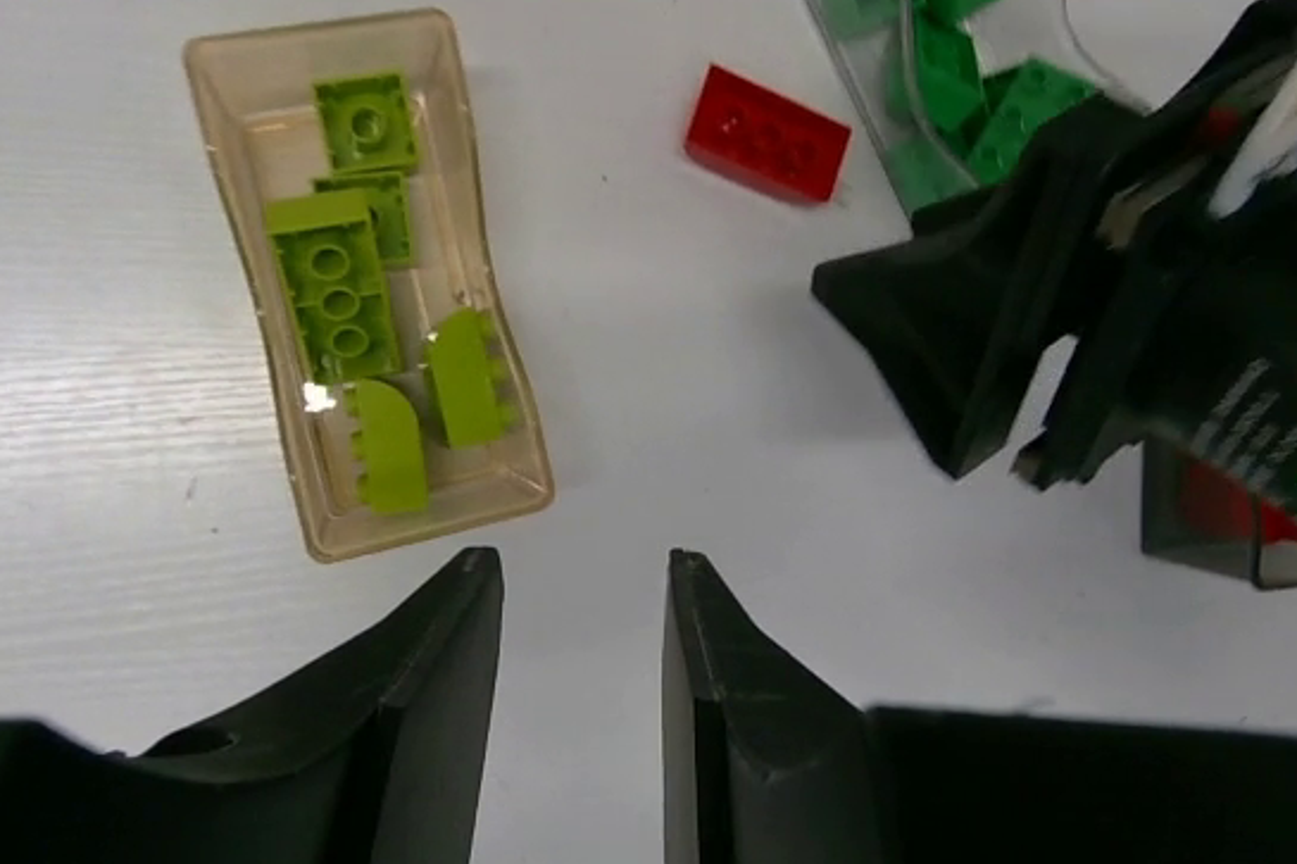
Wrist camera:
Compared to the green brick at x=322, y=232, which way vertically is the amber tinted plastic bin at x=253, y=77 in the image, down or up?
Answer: up
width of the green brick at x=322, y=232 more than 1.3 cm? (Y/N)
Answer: Y
